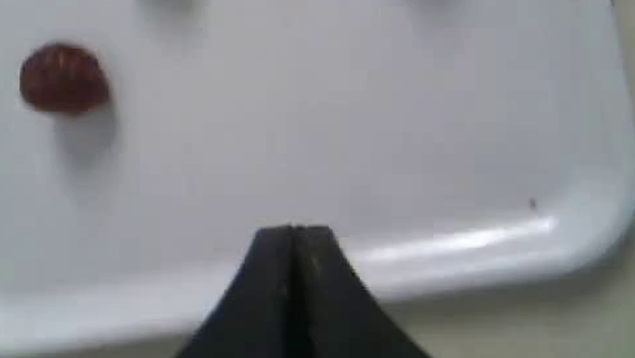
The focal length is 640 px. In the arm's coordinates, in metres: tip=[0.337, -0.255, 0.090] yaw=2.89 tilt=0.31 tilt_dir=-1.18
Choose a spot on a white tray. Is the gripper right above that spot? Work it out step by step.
White tray: pixel (384, 76)
Going straight down, the gripper lands at: (348, 160)
Offset right in the image ≈ 0.012 m
Offset up in the image ≈ 0.029 m
Image right, in the arm's axes = (cos(yaw), sin(yaw)) = (cos(2.89), sin(2.89)) = (-0.969, 0.249)
Image up, in the arm's axes = (-sin(yaw), cos(yaw)) = (-0.249, -0.969)
Move = offset right * image right + offset up * image up = 0.012 * (-0.969, 0.249) + 0.029 * (-0.249, -0.969) = (-0.019, -0.025) m
Goal = tip + move = (0.337, -0.255) + (-0.019, -0.025) = (0.318, -0.280) m
Distance to move = sqrt((-0.019)^2 + (-0.025)^2) = 0.031 m
Lined up (within 0.02 m)? 0.031 >= 0.02, so no
